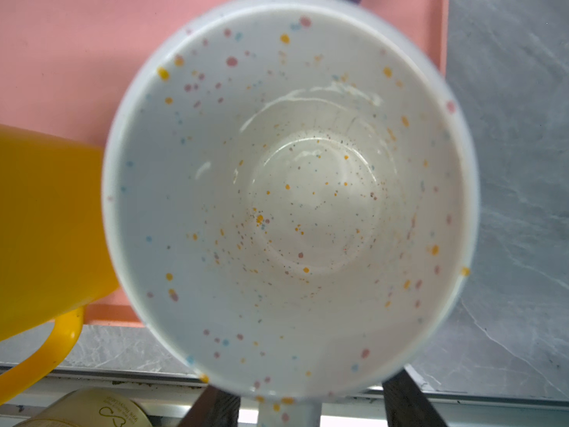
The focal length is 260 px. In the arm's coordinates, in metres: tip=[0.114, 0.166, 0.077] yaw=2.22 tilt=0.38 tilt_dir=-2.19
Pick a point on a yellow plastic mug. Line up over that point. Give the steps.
Yellow plastic mug: at (32, 255)
Going straight down, the gripper lands at: (313, 373)
Error right in the image ≈ -0.092 m
Error up in the image ≈ 0.041 m
Image right, in the arm's axes = (cos(yaw), sin(yaw)) = (cos(2.22), sin(2.22)) = (-0.605, 0.797)
Image up, in the arm's axes = (-sin(yaw), cos(yaw)) = (-0.797, -0.605)
Move = error right × image right + error up × image up = -0.092 × (-0.605, 0.797) + 0.041 × (-0.797, -0.605) = (0.023, -0.098) m
Goal = tip + move = (0.114, 0.166) + (0.023, -0.098) = (0.137, 0.068) m
Length of the move = √(0.023² + (-0.098)²) = 0.101 m
Lined up before the move (within 0.02 m)? 0.101 ≥ 0.02, so no
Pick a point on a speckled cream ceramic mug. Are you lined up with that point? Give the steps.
Speckled cream ceramic mug: at (290, 170)
Going straight down, the gripper lands at: (313, 373)
Error right in the image ≈ -0.019 m
Error up in the image ≈ 0.072 m
Image right, in the arm's axes = (cos(yaw), sin(yaw)) = (cos(2.22), sin(2.22)) = (-0.605, 0.797)
Image up, in the arm's axes = (-sin(yaw), cos(yaw)) = (-0.797, -0.605)
Move = error right × image right + error up × image up = -0.019 × (-0.605, 0.797) + 0.072 × (-0.797, -0.605) = (-0.046, -0.059) m
Goal = tip + move = (0.114, 0.166) + (-0.046, -0.059) = (0.068, 0.107) m
Length of the move = √((-0.046)² + (-0.059)²) = 0.075 m
Lined up (within 0.02 m)? 0.075 ≥ 0.02, so no
